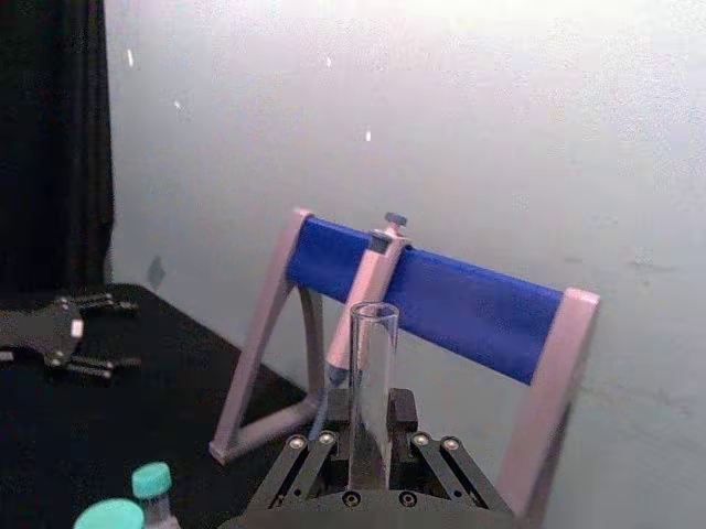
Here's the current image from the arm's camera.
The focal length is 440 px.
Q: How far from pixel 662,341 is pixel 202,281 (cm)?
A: Around 68 cm.
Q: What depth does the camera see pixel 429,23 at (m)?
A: Around 0.45 m.
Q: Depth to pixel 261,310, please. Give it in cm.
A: Around 46 cm.
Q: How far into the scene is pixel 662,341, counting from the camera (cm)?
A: Around 35 cm.
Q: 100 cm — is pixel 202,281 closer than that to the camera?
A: Yes.
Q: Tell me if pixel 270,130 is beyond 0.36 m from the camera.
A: Yes.
